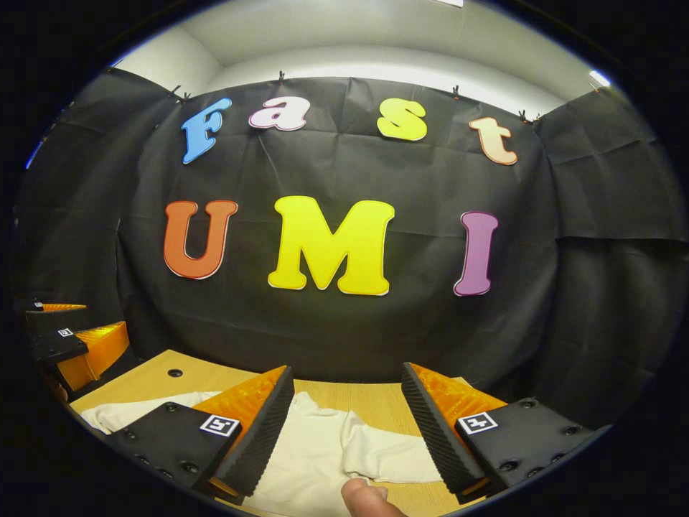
**Depth of the spot at pixel x=301, y=387 from the viewer?**
23.5 inches

**What depth does the camera see the spot at pixel x=514, y=293 at?**
26.6 inches

**The spot at pixel x=523, y=222 — depth?**
25.9 inches

**Would the spot at pixel x=377, y=250 be more than 20 inches from the camera in this shot?**
yes

**depth of the spot at pixel x=479, y=234**
26.3 inches

**Given 20 inches, is the spot at pixel x=258, y=319 nearer the camera than that?**
no

